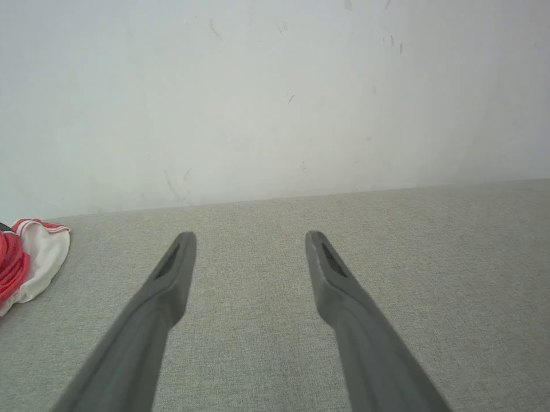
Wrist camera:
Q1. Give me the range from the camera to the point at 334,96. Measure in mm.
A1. about 495 millimeters

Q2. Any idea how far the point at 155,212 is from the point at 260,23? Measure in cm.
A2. about 32.7 centimeters

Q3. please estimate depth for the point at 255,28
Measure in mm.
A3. about 419 millimeters

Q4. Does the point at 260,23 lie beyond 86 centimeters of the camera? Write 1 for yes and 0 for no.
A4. 0

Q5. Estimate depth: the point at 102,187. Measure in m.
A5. about 0.532 meters

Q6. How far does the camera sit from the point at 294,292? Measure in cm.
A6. about 27.0 centimeters

